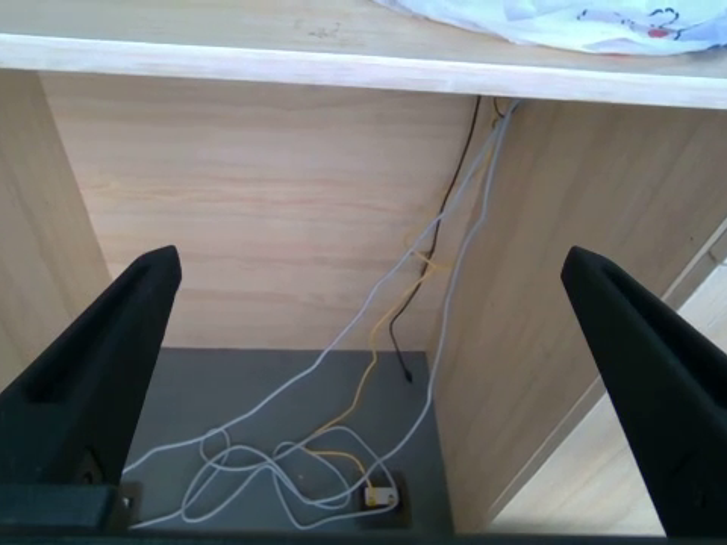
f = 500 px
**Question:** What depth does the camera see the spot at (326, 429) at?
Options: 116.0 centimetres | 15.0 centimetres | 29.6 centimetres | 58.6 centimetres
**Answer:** 116.0 centimetres

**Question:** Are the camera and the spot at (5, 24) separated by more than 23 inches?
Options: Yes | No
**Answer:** No

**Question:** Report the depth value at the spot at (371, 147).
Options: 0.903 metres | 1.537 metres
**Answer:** 0.903 metres

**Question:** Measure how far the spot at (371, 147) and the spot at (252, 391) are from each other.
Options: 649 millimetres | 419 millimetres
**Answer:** 649 millimetres

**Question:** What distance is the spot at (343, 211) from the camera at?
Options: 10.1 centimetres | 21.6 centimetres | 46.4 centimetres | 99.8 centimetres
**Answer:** 99.8 centimetres

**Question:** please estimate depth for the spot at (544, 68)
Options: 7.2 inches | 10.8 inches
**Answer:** 10.8 inches

